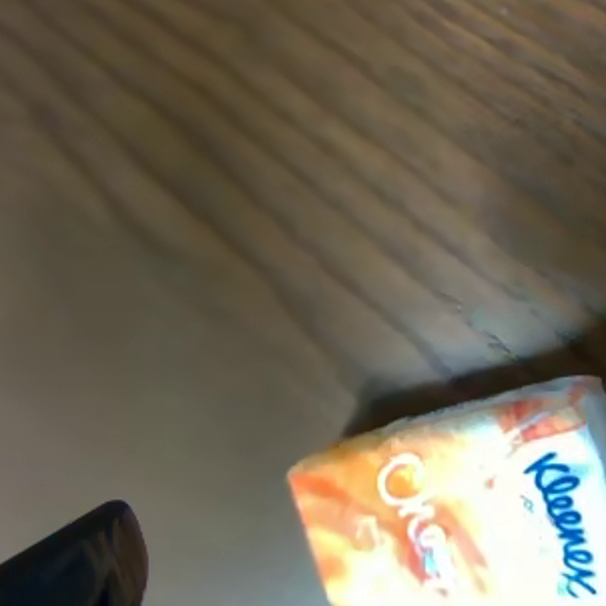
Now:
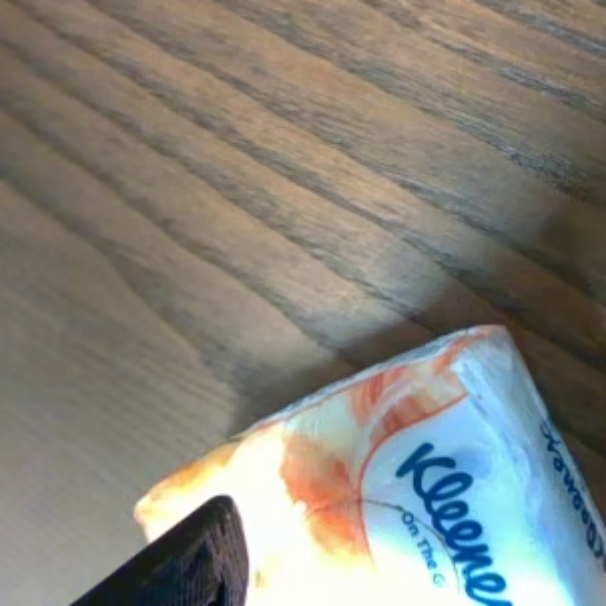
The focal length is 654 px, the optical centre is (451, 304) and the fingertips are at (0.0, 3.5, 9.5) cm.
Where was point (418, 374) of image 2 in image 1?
[554, 403]
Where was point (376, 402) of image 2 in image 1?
[520, 419]
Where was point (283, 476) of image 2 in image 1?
[434, 463]
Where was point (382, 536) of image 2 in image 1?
[504, 521]
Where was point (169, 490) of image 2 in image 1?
[322, 463]
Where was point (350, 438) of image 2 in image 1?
[493, 442]
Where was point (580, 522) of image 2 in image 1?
out of view
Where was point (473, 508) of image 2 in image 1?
[577, 502]
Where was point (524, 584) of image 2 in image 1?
[605, 560]
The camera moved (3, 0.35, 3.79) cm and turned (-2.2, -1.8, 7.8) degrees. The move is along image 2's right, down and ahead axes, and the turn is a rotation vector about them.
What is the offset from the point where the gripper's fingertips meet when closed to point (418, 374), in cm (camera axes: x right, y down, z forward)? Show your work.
In image 1: (554, 403)
Lens distortion: small
With the camera's turn undone = (554, 403) rotated by (2.2, 1.8, -7.8) degrees = (585, 362)
Parallax in x = 585 - 418 = 167 px
Pixels from centre = 585 - 451 = 134 px
Depth = (focal length · move right - pixels from centre · move ahead) / parallax = (654 · 3 - 134 · 3.79) / 167 = (1962 - 507.86) / 167 = 1454.14 / 167 = 8.7 cm
Right of the camera = (x - centre x) · depth / focal length = (418 - 451) · 8.7 / 654 = -0.4 cm
Down from the camera = (y - centre y) · depth / focal length = (374 - 304) · 8.7 / 654 = 0.9 cm
From the fingertips = (right, down, depth) - fingertips = (-0.4, 0.9, 8.7) - (0.0, 3.5, 9.5) = (-0.4, -2.6, -0.8) cm
Between the fingers? no
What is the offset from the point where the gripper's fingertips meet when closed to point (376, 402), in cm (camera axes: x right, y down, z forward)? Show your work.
In image 1: (520, 419)
Lens distortion: small
With the camera's turn undone = (520, 419) rotated by (2.2, 1.8, -7.8) degrees = (554, 382)
Parallax in x = 554 - 376 = 178 px
Pixels from centre = 554 - 451 = 103 px
Depth = (focal length · move right - pixels from centre · move ahead) / parallax = (654 · 3 - 103 · 3.79) / 178 = (1962 - 390.37) / 178 = 1571.63 / 178 = 8.8 cm
Right of the camera = (x - centre x) · depth / focal length = (376 - 451) · 8.8 / 654 = -1.0 cm
Down from the camera = (y - centre y) · depth / focal length = (402 - 304) · 8.8 / 654 = 1.3 cm
From the fingertips = (right, down, depth) - fingertips = (-1.0, 1.3, 8.8) - (0.0, 3.5, 9.5) = (-1.0, -2.2, -0.7) cm
Between the fingers? no
